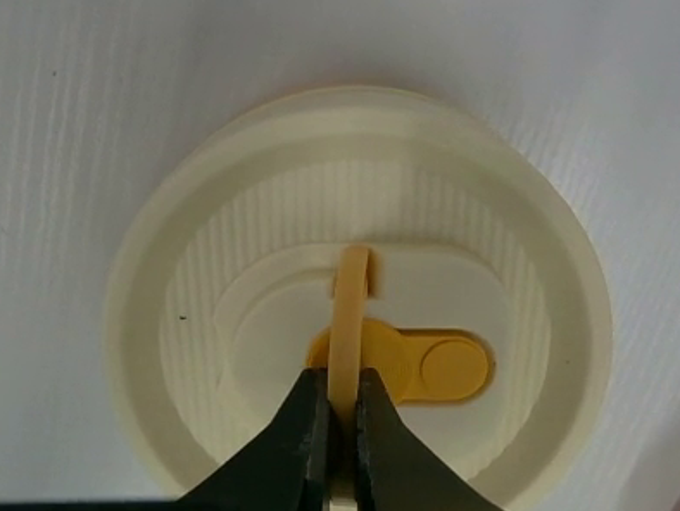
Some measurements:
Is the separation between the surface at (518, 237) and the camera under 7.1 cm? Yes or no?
no
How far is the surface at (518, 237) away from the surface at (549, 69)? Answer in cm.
That's roughly 7.2 cm.
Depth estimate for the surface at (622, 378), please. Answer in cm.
Estimated at 23.9 cm.
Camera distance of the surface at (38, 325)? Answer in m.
Around 0.211 m.
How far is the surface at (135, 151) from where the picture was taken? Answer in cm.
About 19.9 cm.
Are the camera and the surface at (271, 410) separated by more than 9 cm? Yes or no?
yes
